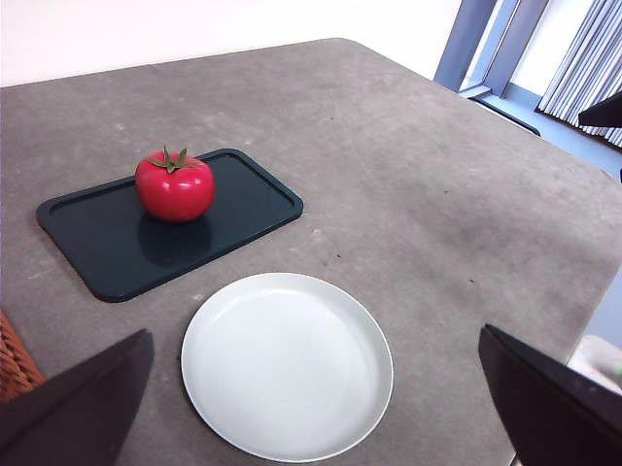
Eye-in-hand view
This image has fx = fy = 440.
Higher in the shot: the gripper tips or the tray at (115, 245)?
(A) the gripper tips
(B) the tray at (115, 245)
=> (B)
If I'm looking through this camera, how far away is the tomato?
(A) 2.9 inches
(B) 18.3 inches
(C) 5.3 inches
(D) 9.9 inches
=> (B)
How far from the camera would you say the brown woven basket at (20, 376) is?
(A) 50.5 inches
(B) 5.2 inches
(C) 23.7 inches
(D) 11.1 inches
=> (D)
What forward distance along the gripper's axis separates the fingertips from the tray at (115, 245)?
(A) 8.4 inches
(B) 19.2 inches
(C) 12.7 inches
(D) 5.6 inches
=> (C)
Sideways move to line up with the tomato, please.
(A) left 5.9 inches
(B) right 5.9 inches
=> (A)
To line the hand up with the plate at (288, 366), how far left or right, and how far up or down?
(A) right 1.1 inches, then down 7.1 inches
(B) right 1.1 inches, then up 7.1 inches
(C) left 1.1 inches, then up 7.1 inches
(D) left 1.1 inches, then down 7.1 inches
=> (D)
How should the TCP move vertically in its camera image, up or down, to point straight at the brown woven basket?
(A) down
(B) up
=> (A)
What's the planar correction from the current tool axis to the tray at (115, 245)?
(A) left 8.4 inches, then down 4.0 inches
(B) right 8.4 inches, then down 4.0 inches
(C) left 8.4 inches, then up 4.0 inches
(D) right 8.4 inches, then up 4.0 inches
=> (A)
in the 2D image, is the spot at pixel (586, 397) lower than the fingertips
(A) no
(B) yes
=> (B)
